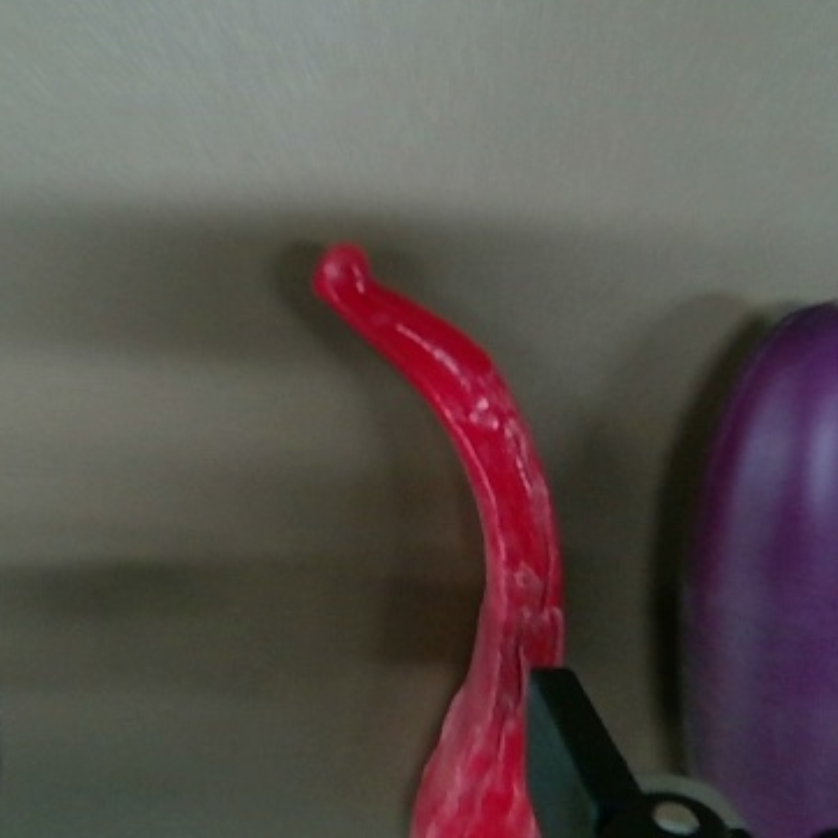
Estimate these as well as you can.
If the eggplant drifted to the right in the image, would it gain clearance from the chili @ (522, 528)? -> yes
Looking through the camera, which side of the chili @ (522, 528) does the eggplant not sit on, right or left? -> left
